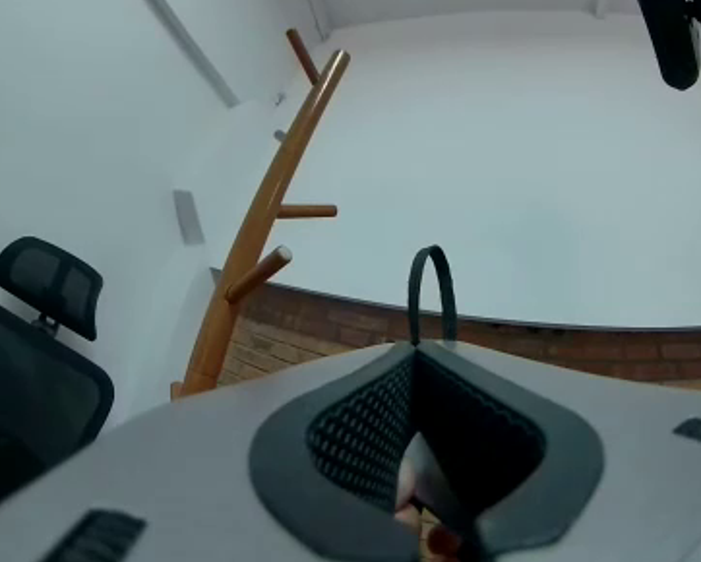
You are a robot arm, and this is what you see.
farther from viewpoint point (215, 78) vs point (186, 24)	point (215, 78)
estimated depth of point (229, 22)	37.5 in
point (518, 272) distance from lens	28.2 in
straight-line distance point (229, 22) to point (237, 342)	52.7 in
